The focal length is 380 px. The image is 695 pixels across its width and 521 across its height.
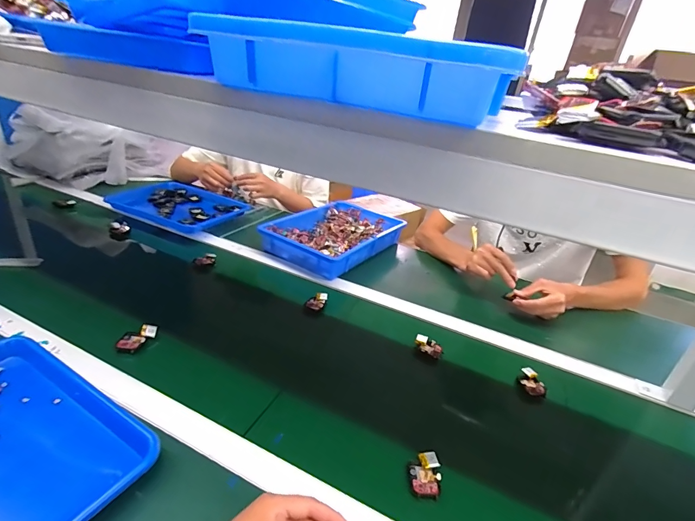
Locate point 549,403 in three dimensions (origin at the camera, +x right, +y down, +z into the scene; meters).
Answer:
(0.493, 0.350, 0.916)

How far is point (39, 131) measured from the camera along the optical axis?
43.38 inches

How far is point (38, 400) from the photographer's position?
0.490 m

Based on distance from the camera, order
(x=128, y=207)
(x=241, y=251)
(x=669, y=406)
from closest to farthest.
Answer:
(x=669, y=406)
(x=241, y=251)
(x=128, y=207)

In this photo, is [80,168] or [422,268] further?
[80,168]

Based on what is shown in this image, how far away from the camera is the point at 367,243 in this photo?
90.4 centimetres

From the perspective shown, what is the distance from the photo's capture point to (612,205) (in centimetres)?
22.8

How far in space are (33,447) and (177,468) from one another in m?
0.173

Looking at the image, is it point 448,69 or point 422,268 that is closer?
point 448,69

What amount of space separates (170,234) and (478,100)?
95.5 cm

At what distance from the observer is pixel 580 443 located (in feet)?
2.851

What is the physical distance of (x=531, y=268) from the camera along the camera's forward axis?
0.998m

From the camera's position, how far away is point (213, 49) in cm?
26.4

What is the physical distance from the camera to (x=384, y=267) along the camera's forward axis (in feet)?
3.418

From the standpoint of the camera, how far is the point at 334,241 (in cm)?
93.0

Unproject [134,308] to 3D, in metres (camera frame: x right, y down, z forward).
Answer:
(-0.820, 0.185, 1.457)

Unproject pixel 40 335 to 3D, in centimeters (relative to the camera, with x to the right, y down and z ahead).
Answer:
(-49.4, 12.1, 60.9)

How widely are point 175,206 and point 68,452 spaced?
2.395ft

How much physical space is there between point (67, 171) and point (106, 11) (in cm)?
98.6

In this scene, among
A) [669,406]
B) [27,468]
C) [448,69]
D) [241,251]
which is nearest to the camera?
[448,69]

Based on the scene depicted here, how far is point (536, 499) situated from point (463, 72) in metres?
1.027

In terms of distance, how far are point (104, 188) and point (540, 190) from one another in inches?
50.87

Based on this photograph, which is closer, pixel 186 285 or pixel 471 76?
pixel 471 76
